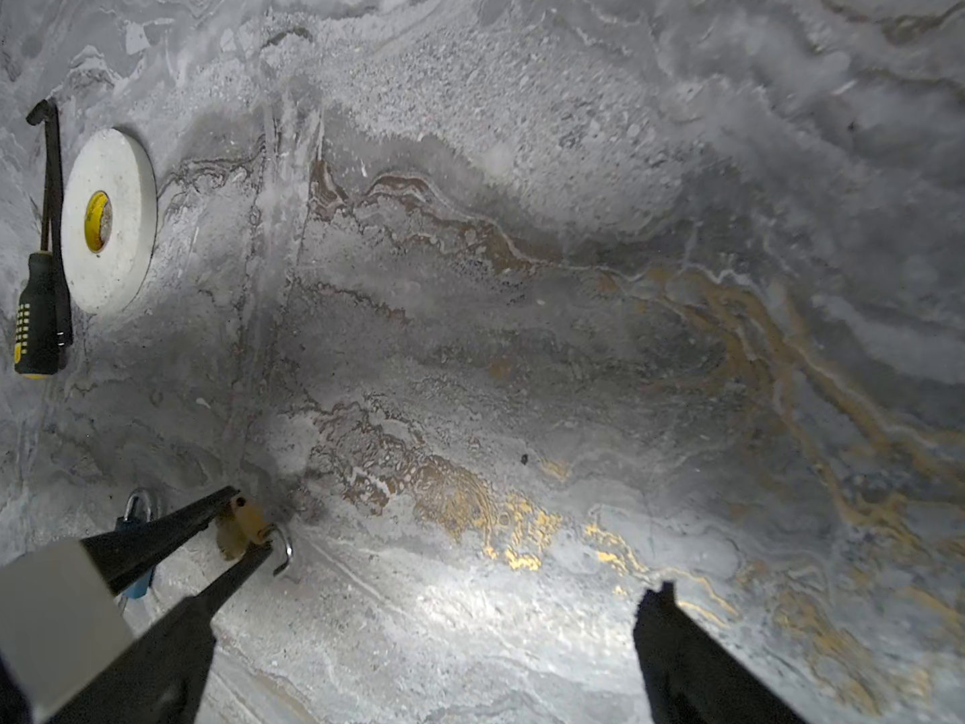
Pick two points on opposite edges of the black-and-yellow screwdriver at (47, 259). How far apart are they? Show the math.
Actual size: about 21.2 cm
Endpoints: (41, 377), (56, 108)
Size in the image = sqrt((56 - 41)^2 + (377 - 108)^2) = 269 px
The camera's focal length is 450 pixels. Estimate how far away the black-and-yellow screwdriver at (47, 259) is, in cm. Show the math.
Depth = focal length * actual size / size in the image = 450 * 21.2 / 269 = 35.5 cm
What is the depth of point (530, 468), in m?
0.164
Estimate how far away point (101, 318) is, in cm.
33.4
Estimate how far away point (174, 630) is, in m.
0.082
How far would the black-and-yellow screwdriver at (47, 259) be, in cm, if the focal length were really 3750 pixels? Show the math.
Depth = focal length * actual size / size in the image = 3750 * 21.2 / 269 = 295.5 cm
